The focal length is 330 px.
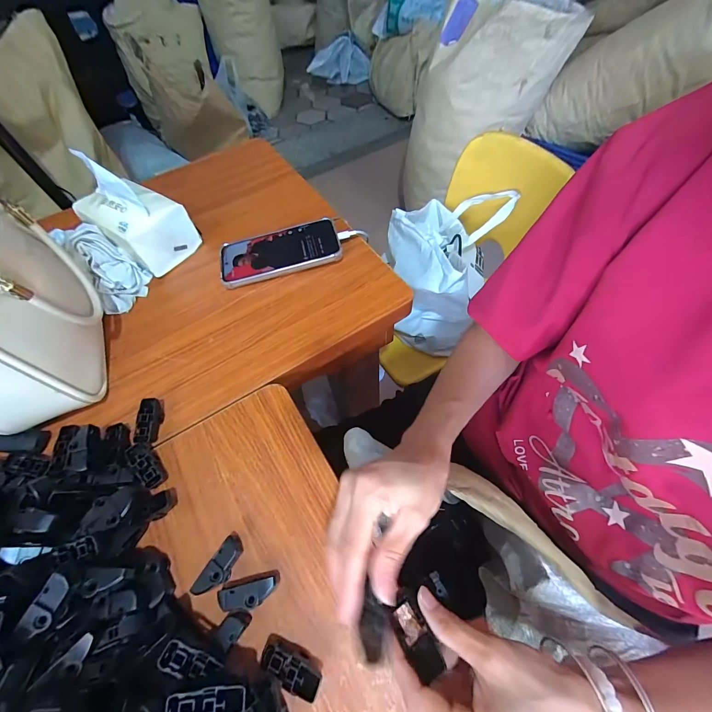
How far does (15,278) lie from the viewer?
28.4 centimetres

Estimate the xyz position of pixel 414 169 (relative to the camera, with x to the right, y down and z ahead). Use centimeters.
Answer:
(20.6, -65.9, 115.3)

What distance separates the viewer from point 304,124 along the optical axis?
73.44 inches

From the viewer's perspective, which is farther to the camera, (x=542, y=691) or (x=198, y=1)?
(x=198, y=1)

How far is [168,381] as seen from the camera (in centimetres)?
38.1

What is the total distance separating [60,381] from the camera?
322 millimetres

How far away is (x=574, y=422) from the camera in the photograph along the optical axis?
30.7cm

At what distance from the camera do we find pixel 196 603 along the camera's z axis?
0.896ft

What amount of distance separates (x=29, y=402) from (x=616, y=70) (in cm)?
136.7

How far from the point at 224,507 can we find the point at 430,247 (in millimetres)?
505

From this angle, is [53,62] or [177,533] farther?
[53,62]

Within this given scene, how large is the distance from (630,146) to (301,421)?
33.3 cm

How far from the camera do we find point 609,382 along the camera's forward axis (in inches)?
8.65

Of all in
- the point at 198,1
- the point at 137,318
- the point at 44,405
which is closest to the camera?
the point at 44,405

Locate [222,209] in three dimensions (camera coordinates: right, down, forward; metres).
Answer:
(-0.219, -0.240, 0.536)

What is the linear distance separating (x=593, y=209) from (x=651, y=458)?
0.167 m

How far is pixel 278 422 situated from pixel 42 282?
263 mm

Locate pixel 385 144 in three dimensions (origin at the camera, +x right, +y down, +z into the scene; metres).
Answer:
(0.157, -1.138, 1.752)

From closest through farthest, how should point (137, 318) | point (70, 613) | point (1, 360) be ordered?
point (70, 613) → point (1, 360) → point (137, 318)

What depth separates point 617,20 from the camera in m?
1.406

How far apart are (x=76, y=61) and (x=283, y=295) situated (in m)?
2.083

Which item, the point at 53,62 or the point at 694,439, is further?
the point at 53,62

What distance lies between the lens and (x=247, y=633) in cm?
26.1
